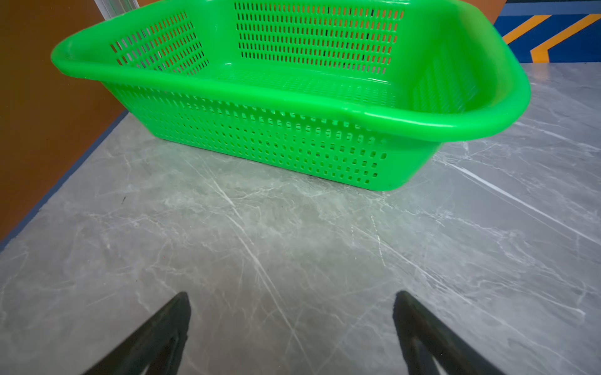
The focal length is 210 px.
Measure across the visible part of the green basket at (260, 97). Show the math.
Actual size ≈ 31.1 cm
Opposite edges: (113, 95), (530, 95)
Apparent size = 530 - 113 = 417 px
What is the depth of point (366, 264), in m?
0.158
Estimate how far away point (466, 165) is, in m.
0.216
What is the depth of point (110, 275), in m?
0.161
